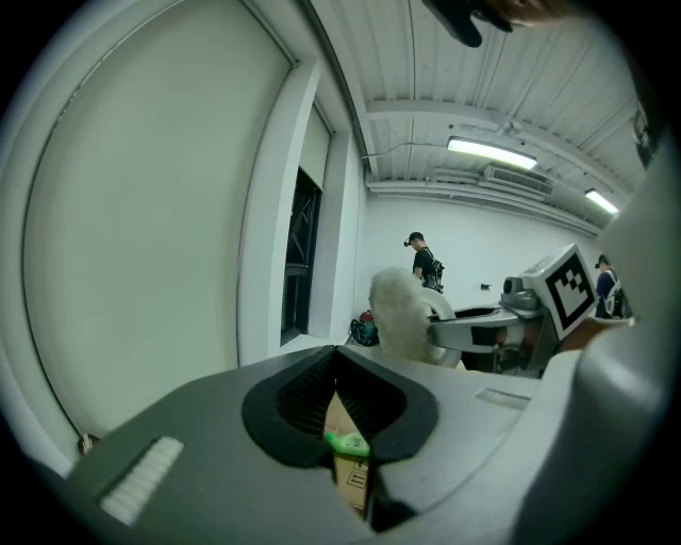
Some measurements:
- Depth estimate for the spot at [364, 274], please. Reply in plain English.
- 9.4 ft from the camera.
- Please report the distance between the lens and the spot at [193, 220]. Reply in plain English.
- Estimated at 1.5 ft.
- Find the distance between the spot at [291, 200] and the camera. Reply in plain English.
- The camera is 2.3 ft from the spot at [291, 200].
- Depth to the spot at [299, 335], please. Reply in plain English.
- Looks like 4.9 ft.
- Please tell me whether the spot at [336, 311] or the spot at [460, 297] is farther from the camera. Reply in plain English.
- the spot at [460, 297]
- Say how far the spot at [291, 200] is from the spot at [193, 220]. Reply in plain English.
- approx 1.4 ft
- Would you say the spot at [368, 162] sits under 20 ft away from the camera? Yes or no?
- Yes.
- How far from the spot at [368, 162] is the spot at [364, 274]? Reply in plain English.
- ~6.3 ft
